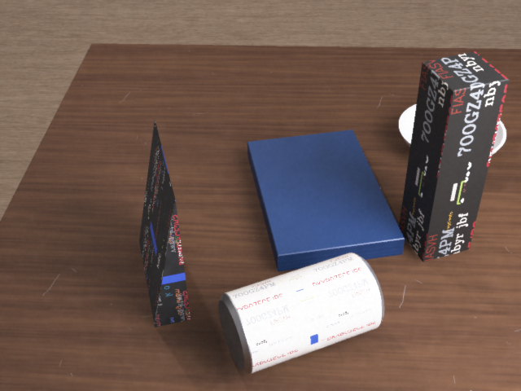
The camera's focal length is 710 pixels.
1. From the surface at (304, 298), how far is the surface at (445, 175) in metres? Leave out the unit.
0.164
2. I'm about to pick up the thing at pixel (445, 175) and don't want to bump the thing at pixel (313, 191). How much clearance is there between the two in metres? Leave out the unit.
0.008
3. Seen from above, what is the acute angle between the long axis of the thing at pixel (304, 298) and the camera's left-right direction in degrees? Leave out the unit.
23
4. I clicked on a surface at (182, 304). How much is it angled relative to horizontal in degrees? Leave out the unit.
90
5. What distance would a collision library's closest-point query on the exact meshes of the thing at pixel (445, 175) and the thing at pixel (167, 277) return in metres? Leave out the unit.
0.218
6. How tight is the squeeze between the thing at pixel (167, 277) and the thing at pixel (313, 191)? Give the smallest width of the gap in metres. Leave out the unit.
0.088
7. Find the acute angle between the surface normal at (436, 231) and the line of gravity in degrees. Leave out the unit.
90
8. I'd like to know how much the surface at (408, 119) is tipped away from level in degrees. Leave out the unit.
59
